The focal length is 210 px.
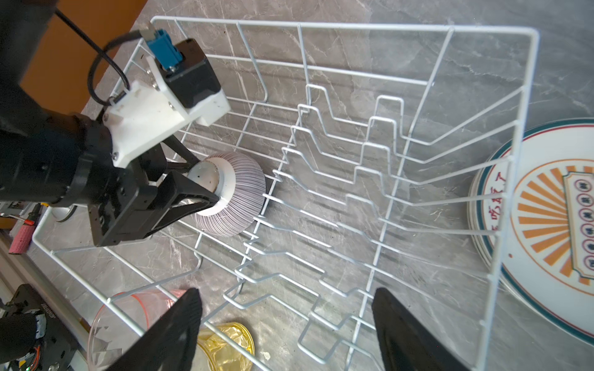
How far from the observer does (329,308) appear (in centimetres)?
24.8

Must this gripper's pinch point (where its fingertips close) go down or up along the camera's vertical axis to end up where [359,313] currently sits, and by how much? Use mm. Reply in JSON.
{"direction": "down", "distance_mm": 93}

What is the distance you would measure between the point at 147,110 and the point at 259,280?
0.216 m

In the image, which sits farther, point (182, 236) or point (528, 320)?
point (182, 236)

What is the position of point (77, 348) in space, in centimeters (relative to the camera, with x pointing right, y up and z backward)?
(-34.5, -25.8, -33.7)

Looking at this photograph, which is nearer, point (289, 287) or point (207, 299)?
point (289, 287)

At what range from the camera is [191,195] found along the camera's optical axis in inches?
7.39

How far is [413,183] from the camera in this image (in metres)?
0.257

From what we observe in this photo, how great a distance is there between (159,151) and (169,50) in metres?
0.080

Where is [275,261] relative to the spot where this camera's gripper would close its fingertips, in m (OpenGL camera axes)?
(-0.019, -0.053, -0.187)

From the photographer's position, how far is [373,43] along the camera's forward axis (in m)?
0.328

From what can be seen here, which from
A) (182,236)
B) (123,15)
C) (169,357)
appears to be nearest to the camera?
(169,357)

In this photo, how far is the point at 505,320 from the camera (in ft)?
0.665

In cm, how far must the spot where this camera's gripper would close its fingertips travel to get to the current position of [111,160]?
15.0

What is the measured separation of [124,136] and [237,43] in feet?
1.170

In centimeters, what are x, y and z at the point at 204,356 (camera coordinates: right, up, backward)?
(-7.7, -15.0, -18.7)

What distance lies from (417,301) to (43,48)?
832mm

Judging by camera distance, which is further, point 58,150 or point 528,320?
point 528,320

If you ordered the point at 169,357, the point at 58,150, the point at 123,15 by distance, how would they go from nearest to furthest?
1. the point at 169,357
2. the point at 58,150
3. the point at 123,15

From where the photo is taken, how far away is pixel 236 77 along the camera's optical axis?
0.394 metres

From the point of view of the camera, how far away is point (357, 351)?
0.751 ft

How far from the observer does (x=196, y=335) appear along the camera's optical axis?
0.291 feet

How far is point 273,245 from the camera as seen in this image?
0.941ft

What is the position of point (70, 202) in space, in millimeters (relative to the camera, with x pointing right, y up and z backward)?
(-147, -15, -139)

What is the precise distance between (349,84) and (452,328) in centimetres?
30.8

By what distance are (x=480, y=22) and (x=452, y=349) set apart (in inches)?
15.23

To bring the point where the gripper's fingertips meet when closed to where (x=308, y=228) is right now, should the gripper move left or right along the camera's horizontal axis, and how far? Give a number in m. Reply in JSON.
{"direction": "right", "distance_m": 0.026}
